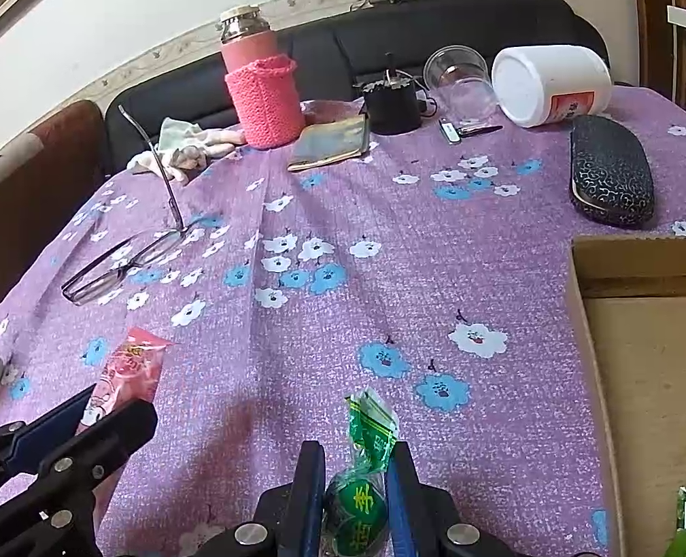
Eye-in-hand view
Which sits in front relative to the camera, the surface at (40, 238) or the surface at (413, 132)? surface at (413, 132)
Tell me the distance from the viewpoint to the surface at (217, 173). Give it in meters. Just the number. 0.471
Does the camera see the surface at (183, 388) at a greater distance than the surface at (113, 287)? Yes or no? no
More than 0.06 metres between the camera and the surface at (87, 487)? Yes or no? yes
